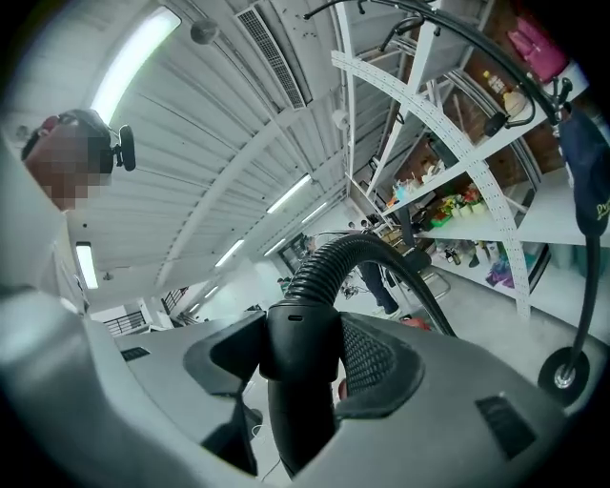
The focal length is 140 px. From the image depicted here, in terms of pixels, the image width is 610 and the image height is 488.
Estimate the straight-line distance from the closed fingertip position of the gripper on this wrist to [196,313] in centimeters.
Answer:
891.3

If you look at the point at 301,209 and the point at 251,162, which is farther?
the point at 301,209

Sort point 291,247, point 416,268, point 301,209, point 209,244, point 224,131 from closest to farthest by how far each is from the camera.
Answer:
point 416,268
point 224,131
point 209,244
point 301,209
point 291,247

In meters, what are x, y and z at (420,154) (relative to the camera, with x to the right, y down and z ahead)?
(1.472, -1.025, 1.289)

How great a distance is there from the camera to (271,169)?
2.660 meters

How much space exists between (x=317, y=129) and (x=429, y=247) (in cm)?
278.6

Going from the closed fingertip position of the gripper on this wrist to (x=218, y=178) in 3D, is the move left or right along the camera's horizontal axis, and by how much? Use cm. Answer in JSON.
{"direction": "left", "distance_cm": 124.6}

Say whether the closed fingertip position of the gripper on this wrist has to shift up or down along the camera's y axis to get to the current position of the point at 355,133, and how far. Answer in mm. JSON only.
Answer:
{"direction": "up", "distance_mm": 1180}

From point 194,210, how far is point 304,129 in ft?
7.902

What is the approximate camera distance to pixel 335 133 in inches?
107.75

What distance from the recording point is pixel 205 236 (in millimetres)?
3095

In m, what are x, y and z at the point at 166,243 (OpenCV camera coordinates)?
(-2.712, 0.088, 2.313)

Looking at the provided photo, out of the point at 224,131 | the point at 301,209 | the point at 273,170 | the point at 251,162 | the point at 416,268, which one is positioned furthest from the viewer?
the point at 301,209

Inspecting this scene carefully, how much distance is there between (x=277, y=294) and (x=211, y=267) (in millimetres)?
2879

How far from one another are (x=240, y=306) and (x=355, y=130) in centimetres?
688.1

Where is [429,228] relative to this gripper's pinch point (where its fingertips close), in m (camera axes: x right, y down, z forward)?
(1.381, -0.169, 1.112)

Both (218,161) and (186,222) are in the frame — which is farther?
(186,222)

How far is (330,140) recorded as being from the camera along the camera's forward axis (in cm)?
288.0

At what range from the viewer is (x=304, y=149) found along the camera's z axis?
2719 mm

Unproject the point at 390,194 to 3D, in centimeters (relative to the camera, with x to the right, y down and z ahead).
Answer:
(180.1, -88.1, 251.5)

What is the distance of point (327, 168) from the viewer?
3.745 metres

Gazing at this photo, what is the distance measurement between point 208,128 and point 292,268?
20.093ft

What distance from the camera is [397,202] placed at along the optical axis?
1583 mm

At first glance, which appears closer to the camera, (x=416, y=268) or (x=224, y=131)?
(x=416, y=268)

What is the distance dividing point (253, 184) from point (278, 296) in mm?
4715

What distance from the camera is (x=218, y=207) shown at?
261.1cm

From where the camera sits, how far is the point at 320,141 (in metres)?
2.758
